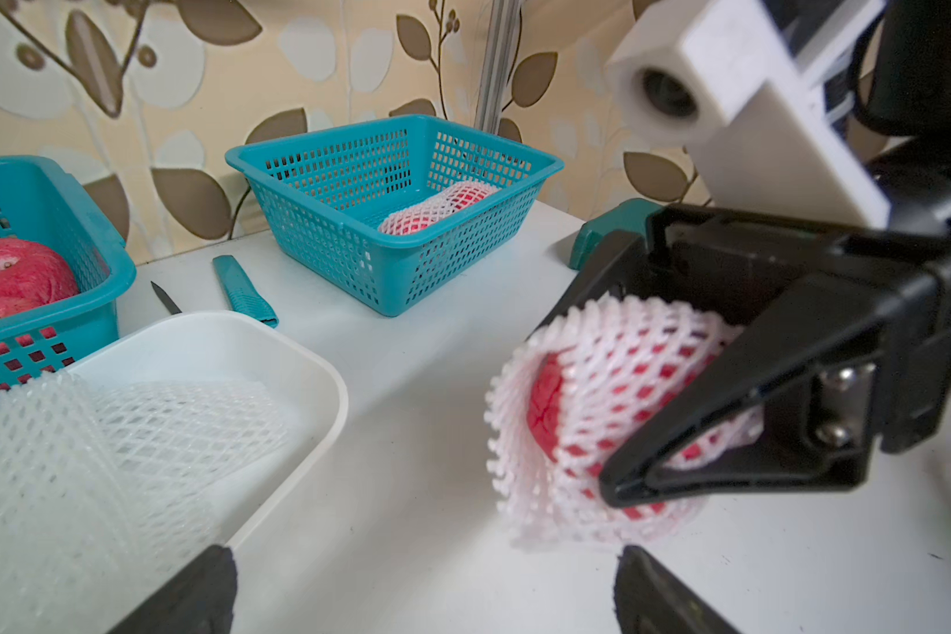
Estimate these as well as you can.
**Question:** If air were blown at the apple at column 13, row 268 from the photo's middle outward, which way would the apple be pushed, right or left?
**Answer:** left

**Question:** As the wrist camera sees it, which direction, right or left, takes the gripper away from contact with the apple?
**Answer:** right

